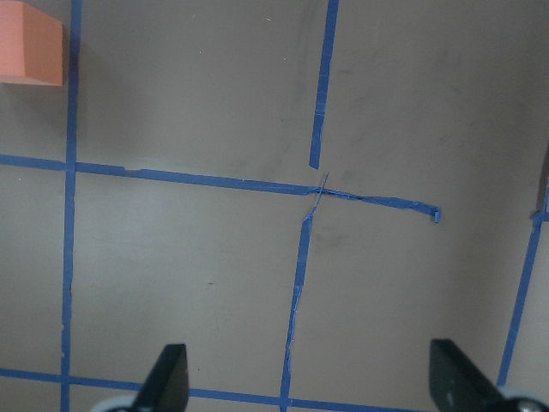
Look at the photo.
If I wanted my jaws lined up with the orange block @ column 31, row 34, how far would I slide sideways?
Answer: left by 8.8 inches
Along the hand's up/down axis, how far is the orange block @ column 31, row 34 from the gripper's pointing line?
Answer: up by 7.4 inches
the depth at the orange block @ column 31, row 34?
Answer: about 13.3 inches
